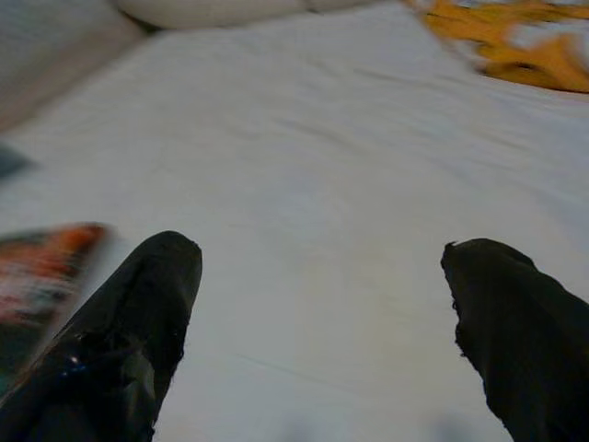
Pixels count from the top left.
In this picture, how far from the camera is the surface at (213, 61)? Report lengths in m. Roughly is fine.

Depth: 0.81 meters.

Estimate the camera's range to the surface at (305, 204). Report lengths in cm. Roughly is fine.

Close to 38 centimeters.

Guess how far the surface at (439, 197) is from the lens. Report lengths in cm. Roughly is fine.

It's roughly 37 centimeters from the lens.

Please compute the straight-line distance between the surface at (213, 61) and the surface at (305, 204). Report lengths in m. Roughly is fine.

It comes to 0.57 meters.

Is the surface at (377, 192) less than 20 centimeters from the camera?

Nope.

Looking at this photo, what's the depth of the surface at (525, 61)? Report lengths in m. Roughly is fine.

It's 0.52 meters away.

